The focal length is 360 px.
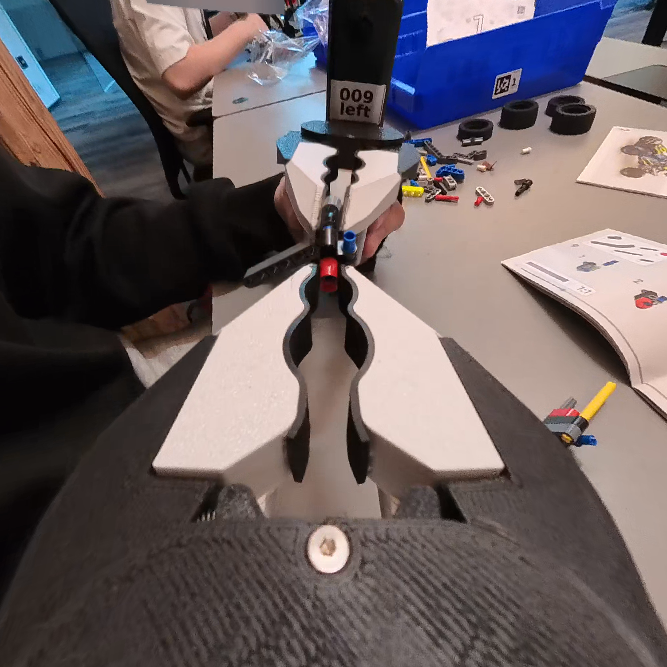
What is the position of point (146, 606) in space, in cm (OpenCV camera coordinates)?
(-2.3, 3.3, 4.7)

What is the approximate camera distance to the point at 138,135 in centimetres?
286.5

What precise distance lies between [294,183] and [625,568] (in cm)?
17.6

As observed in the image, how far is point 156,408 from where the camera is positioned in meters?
0.076

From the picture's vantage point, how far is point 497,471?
67 millimetres

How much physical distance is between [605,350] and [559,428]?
0.085 metres

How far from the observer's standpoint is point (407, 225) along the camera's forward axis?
1.159 ft

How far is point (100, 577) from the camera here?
5.0 centimetres

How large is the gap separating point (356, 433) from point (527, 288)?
26.0 centimetres

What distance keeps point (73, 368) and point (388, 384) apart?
9.60 inches

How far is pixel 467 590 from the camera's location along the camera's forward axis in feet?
0.163

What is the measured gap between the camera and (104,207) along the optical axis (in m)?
0.315

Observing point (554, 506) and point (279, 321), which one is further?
point (279, 321)

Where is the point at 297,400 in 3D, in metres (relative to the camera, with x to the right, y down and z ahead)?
(-0.008, 0.014, 0.078)

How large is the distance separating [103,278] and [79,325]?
1.86 inches

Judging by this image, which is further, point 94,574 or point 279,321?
point 279,321

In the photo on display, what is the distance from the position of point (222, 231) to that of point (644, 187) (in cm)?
40.1

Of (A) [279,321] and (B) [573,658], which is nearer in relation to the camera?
(B) [573,658]

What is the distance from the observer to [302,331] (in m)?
0.104

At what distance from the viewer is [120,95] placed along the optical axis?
3820mm

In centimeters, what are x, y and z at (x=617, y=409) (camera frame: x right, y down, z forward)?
(16.3, 4.2, 21.5)
